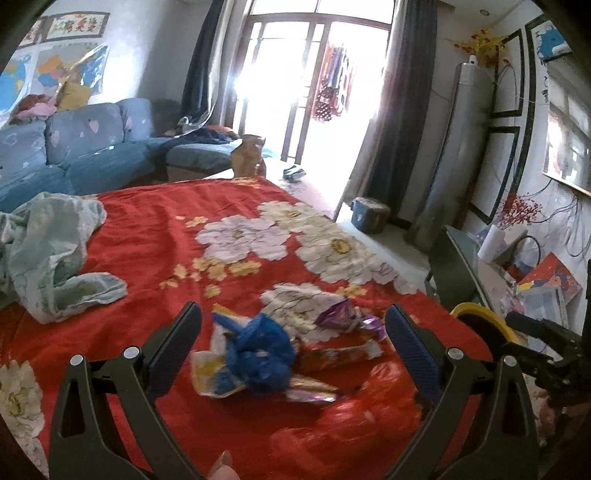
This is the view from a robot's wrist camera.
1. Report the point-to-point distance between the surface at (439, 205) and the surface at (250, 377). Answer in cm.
around 198cm
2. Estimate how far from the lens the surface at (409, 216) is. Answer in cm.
around 203cm
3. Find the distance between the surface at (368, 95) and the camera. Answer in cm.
around 222cm
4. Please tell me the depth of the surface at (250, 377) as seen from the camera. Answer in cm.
around 15cm
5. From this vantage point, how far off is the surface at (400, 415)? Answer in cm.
around 12cm
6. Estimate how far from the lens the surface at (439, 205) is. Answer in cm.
around 161cm
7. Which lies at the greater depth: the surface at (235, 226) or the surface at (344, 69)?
the surface at (344, 69)
